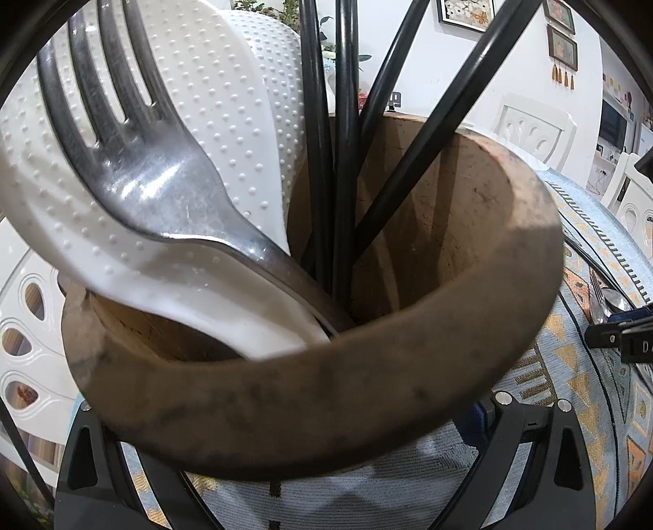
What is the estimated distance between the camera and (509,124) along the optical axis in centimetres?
59.6

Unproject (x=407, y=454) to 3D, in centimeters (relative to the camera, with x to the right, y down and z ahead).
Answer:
(4.2, 9.0, 9.6)

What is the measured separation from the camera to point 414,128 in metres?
0.061

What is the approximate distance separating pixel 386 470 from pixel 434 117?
0.141 meters

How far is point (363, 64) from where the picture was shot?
2.186 feet

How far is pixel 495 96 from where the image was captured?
0.685 meters

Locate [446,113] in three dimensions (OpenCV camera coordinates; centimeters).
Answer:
(2.9, -3.8, 4.6)

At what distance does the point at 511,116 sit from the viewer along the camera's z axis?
574mm

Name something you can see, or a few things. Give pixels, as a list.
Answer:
- white dotted rice paddle (229, 122)
- brown wooden holder (327, 416)

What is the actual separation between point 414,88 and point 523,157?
548 millimetres

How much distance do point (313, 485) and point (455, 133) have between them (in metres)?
0.148

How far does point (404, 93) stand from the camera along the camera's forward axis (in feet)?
2.476

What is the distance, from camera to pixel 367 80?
0.718 meters

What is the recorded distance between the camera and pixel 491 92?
0.678 m
